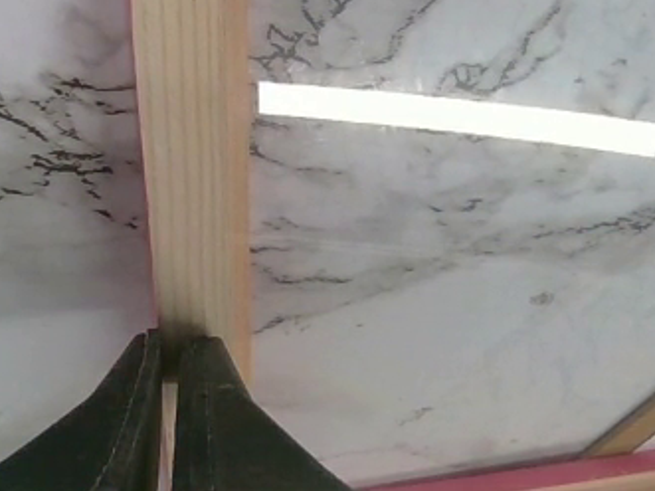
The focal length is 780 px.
Input: depth from camera for the point at (353, 216)
(in cm) No need to be exact.
Output: 17 cm.
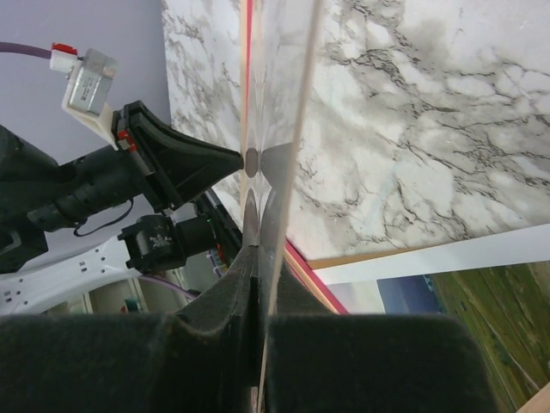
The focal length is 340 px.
Input: depth from camera for the point at (522, 226)
(in cm) No need to be exact.
Output: 16 cm.
